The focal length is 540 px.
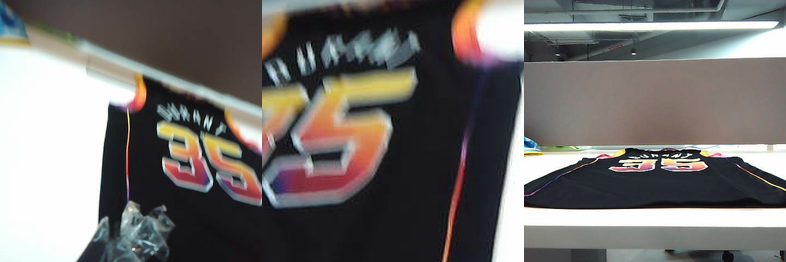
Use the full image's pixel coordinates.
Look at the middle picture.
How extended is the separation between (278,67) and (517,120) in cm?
32.6

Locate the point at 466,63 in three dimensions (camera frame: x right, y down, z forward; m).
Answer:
(0.069, -0.065, 0.519)

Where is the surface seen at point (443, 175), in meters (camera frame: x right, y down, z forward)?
(0.037, 0.033, 0.400)

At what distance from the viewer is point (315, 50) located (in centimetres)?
65.2

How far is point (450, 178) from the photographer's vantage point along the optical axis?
39.5 cm

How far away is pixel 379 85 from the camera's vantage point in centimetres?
54.0

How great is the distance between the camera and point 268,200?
45.1 cm

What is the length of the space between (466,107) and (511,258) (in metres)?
0.170

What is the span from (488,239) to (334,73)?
0.309 m

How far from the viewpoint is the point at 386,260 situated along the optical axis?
355 mm

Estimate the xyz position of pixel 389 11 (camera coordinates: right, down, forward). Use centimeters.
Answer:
(-0.4, -14.7, 67.6)

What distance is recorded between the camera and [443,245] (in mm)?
349

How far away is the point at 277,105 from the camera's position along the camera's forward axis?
57.6 centimetres

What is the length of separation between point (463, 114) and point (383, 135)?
0.232 feet

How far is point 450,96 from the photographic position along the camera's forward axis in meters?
0.482

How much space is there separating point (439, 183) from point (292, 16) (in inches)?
17.64

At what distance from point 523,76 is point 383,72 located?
0.154m

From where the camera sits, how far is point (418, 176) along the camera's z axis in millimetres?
407
